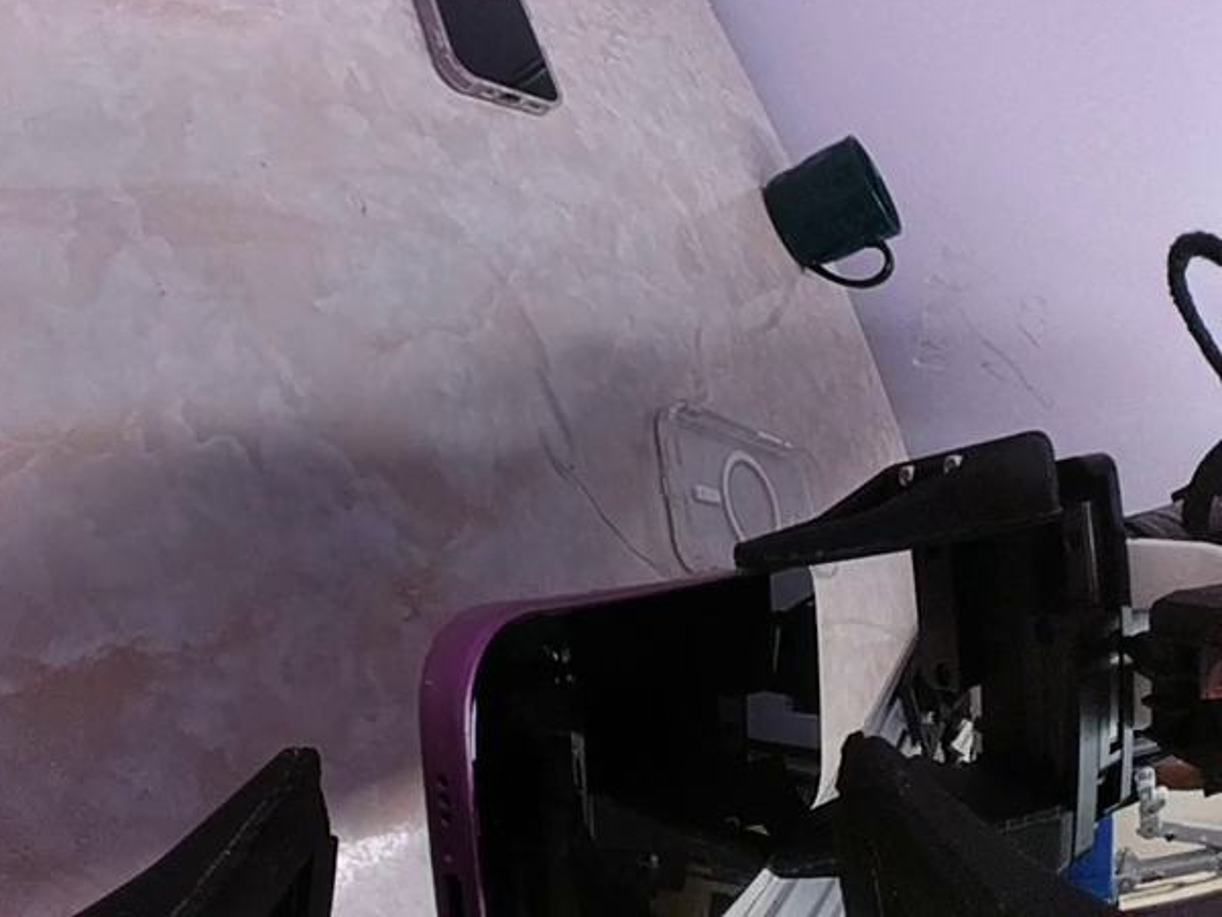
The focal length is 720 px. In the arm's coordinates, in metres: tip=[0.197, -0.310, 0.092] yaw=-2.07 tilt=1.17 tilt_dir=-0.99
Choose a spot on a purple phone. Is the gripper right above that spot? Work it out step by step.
Purple phone: pixel (623, 739)
Where the gripper would land: (582, 785)
Error right in the picture: about 0.006 m
Error up in the picture: about 0.006 m
Picture right, in the arm's axes = (cos(yaw), sin(yaw)) = (cos(-2.07), sin(-2.07)) = (-0.479, -0.878)
Picture up, in the arm's axes = (-sin(yaw), cos(yaw)) = (0.878, -0.479)
Move = error right * picture right + error up * picture up = 0.006 * (-0.479, -0.878) + 0.006 * (0.878, -0.479) = (0.002, -0.008) m
Target = tip + move = (0.197, -0.310) + (0.002, -0.008) = (0.199, -0.318) m
Distance to move = sqrt(0.002^2 + (-0.008)^2) = 0.008 m
Lined up (within 0.02 m)? 0.008 < 0.02, so yes
